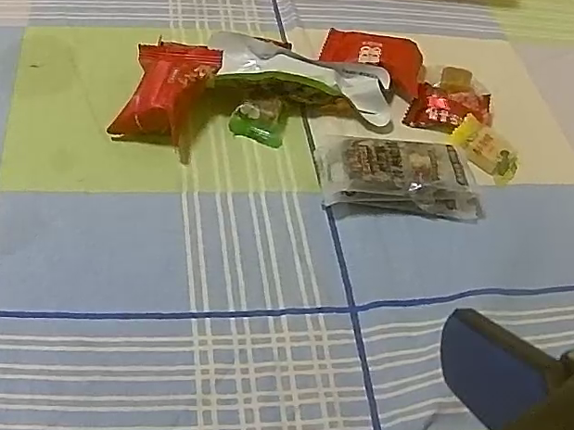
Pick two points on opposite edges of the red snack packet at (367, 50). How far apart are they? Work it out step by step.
Real size ≈ 6.6 cm
Endpoints: (328, 33), (419, 74)
Size in the image = √((419 − 328)² + (74 − 33)²) = 100 px
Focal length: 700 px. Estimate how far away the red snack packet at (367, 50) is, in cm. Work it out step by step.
Depth = focal length × real size ÷ size in the image = 700 × 6.6 ÷ 100 = 46.2 cm
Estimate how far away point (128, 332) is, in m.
0.304
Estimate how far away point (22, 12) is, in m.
0.468
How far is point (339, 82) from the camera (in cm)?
40.9
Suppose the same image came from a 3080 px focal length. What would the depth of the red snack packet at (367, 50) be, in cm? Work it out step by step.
Depth = focal length × real size ÷ size in the image = 3080 × 6.6 ÷ 100 = 203.3 cm
